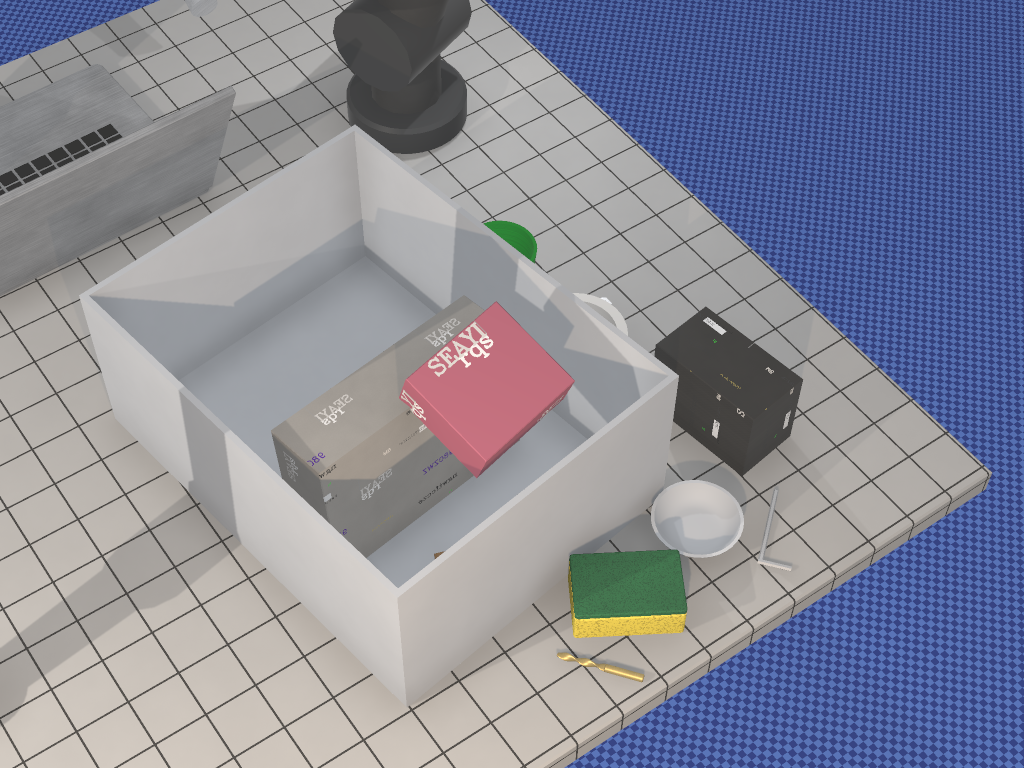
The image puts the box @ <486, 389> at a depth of 1.33 metres.
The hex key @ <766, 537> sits 1.46 metres from the camera.
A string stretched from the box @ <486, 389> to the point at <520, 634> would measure 0.22 metres.
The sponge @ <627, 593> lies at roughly 1.38 metres from the camera.
